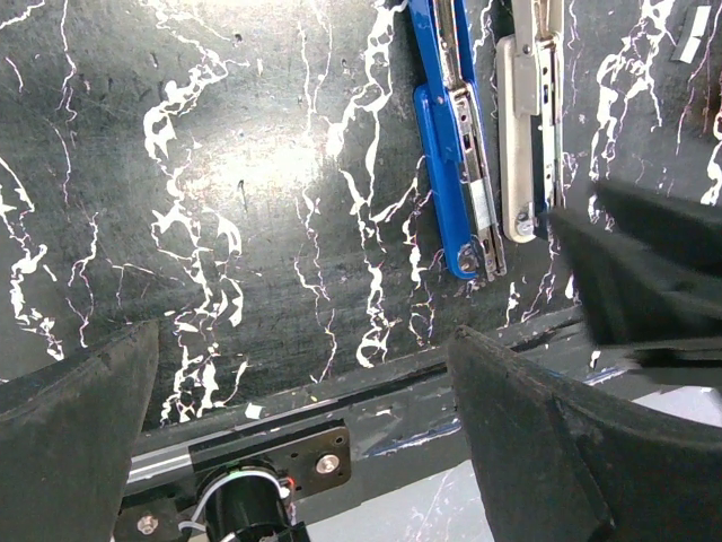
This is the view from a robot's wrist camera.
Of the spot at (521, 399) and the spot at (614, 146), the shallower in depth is the spot at (521, 399).
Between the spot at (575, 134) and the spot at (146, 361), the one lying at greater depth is the spot at (575, 134).
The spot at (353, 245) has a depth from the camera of 34.4 centimetres.
